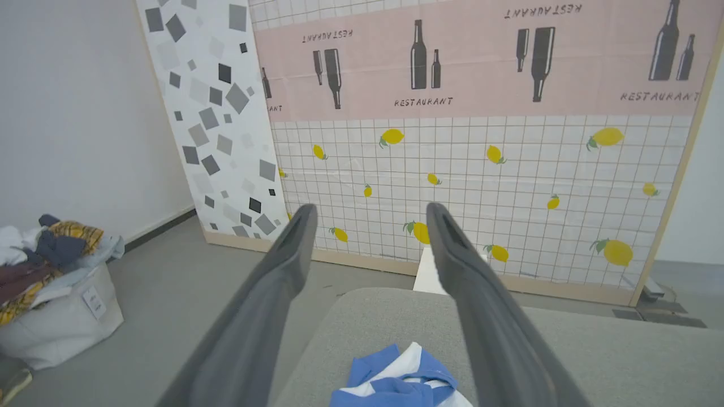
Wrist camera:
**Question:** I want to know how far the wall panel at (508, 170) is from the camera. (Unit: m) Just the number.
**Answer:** 0.82

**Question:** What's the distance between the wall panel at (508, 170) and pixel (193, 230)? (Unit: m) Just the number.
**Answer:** 1.67

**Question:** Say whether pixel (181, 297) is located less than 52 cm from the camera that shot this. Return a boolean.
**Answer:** False

